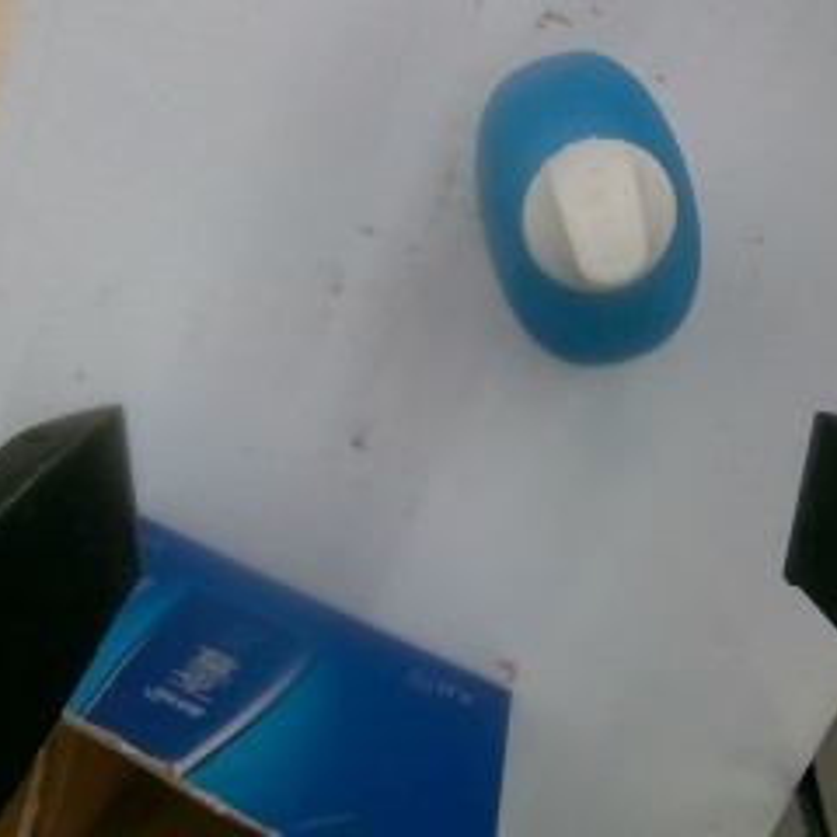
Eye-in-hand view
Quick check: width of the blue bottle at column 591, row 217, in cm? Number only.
4.7
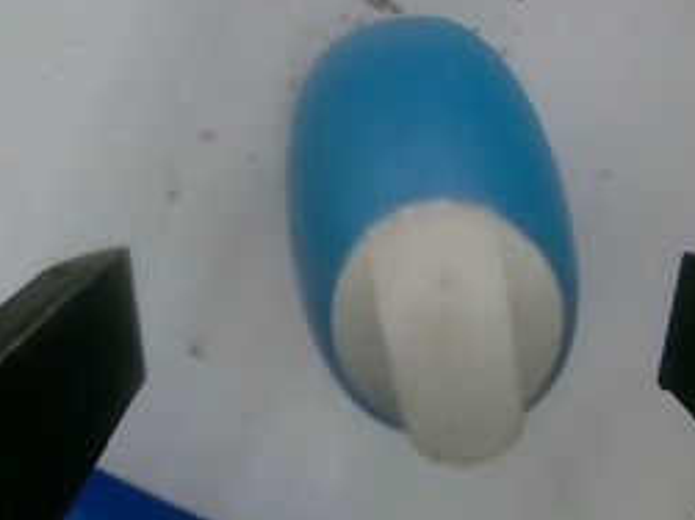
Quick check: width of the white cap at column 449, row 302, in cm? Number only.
3.1
